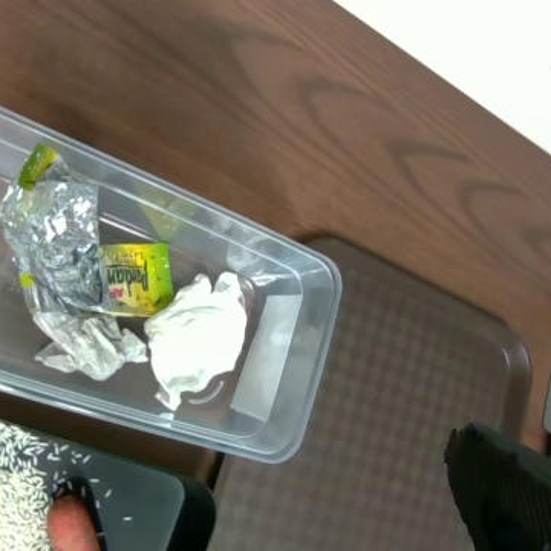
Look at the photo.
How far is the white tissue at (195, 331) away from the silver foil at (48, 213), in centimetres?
It's about 13.2cm.
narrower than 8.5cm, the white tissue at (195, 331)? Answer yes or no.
yes
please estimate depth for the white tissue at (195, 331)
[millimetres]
Approximately 352mm.
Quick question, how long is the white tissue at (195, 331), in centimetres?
Roughly 9.0cm.
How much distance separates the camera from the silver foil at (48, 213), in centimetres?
Estimated at 27.5cm.
